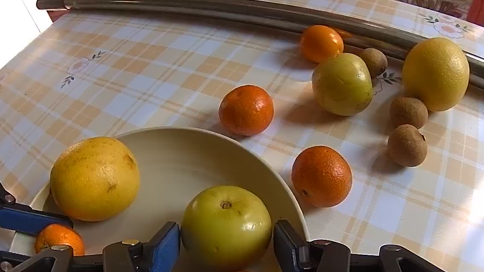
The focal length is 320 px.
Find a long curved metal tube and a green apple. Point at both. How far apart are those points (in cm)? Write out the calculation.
Long curved metal tube: at (139, 1), depth ~ 39.0 cm
Green apple: at (225, 223), depth ~ 13.8 cm
Gap across the image ~ 26.4 cm
Depth gap = 39.0 - 13.8 = 25.2 cm
Total distance = sqrt(gap across the image**2 + depth gap**2) = sqrt(26.4**2 + 25.2**2) = 36.5 cm
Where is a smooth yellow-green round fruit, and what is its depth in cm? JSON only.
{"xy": [343, 85], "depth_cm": 20.7}
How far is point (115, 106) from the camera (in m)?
0.290
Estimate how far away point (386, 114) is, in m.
0.229
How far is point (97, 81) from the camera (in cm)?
32.3
